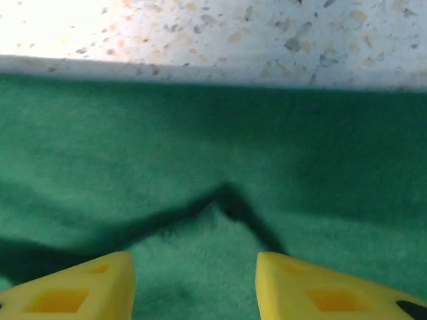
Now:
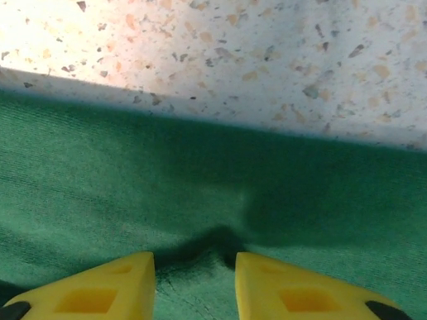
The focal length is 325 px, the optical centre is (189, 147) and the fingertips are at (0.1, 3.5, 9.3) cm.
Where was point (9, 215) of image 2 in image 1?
[44, 184]
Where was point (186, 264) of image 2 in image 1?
[191, 218]
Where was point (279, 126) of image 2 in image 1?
[267, 82]
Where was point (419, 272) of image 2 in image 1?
out of view
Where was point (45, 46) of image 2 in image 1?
[62, 34]
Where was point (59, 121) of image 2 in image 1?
[75, 95]
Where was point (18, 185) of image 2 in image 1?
[47, 156]
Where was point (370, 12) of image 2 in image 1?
out of view
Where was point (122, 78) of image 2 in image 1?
[125, 54]
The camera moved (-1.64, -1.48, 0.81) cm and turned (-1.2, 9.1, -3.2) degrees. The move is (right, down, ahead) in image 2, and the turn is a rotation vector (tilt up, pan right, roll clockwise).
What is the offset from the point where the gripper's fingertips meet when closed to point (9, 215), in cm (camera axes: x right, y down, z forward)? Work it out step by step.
In image 1: (44, 184)
Lens distortion: small
Without the rotation = (44, 184) rotated by (1.2, -9.1, 3.2) degrees = (-25, 170)
Parallax in y = 170 - 215 = -45 px
Pixels from centre = 170 - 147 = 23 px
Depth = (focal length × move down - pixels from centre × move ahead) / parallax = (325 × (-1.48) - 23 × 0.81) / (-45) = (-481 - 18.63) / (-45) = -499.63 / (-45) = 11.1 cm
Right of the camera = (x - centre x) × depth / focal length = (9 - 189) × 11.1 / 325 = -6.1 cm
Down from the camera = (y - centre y) × depth / focal length = (215 - 147) × 11.1 / 325 = 2.3 cm
Offset = (right, down, depth) - fingertips = (-6.1, 2.3, 11.1) - (0.1, 3.5, 9.3) = (-6.2, -1.2, 1.8) cm
Would the fingertips close on that exact spot? no
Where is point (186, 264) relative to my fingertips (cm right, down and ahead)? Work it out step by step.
In image 1: (191, 218)
Lens distortion: small
Without the rotation = (191, 218) rotated by (1.2, -9.1, 3.2) degrees = (135, 210)
Parallax in y = 210 - 264 = -54 px
Pixels from centre = 210 - 147 = 63 px
Depth = (focal length × move down - pixels from centre × move ahead) / parallax = (325 × (-1.48) - 63 × 0.81) / (-54) = (-481 - 51.03) / (-54) = -532.03 / (-54) = 9.9 cm
Right of the camera = (x - centre x) × depth / focal length = (186 - 189) × 9.9 / 325 = -0.1 cm
Down from the camera = (y - centre y) × depth / focal length = (264 - 147) × 9.9 / 325 = 3.6 cm
Offset = (right, down, depth) - fingertips = (-0.1, 3.6, 9.9) - (0.1, 3.5, 9.3) = (-0.2, 0.1, 0.6) cm
Would the fingertips close on that exact spot? yes
